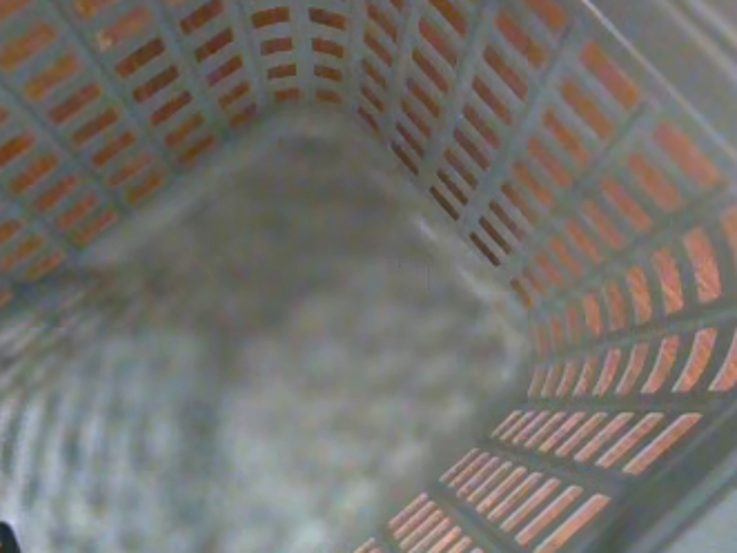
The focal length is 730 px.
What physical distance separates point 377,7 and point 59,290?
24.5 centimetres

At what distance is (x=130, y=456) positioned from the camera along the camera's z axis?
409 mm

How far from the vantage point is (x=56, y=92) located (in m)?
0.32

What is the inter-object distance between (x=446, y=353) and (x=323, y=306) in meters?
0.08

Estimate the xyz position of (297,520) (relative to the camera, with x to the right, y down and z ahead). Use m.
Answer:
(-0.040, 0.136, 0.400)

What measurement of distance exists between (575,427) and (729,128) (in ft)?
0.44

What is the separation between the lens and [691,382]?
230 mm

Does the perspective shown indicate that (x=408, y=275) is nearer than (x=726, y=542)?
No

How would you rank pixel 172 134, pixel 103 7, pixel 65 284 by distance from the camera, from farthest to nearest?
1. pixel 65 284
2. pixel 172 134
3. pixel 103 7

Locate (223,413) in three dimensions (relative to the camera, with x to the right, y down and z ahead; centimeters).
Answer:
(-8.3, 7.9, 41.4)

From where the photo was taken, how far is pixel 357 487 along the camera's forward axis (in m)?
0.40

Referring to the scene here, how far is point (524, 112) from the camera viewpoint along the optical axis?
28.9 centimetres

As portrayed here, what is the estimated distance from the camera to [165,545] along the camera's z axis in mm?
398

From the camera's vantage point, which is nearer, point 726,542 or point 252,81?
point 726,542

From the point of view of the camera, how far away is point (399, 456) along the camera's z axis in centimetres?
40.8

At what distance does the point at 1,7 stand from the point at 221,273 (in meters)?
0.20

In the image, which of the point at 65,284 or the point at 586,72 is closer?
the point at 586,72

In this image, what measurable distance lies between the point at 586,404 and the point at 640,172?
0.10 m

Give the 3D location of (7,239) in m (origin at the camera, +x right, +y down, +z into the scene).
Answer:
(-0.184, -0.018, 0.373)

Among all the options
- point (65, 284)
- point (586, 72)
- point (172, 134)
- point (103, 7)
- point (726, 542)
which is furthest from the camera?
point (65, 284)

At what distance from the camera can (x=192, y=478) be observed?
40.6cm

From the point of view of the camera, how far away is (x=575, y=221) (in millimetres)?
311

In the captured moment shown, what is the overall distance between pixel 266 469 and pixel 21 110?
0.727 feet
